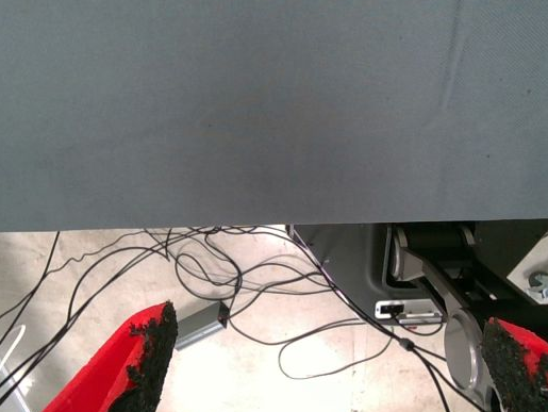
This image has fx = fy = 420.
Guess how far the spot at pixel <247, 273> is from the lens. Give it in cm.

The depth is 139.8 centimetres.

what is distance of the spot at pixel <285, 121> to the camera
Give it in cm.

I'd say 22.9 centimetres.

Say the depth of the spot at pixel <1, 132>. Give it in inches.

Roughly 9.2 inches.

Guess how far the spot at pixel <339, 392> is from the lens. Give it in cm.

Around 170.8 centimetres.

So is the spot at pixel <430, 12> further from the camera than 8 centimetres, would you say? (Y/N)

Y.

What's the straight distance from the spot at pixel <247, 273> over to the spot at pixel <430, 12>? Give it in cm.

approx 125.1 centimetres

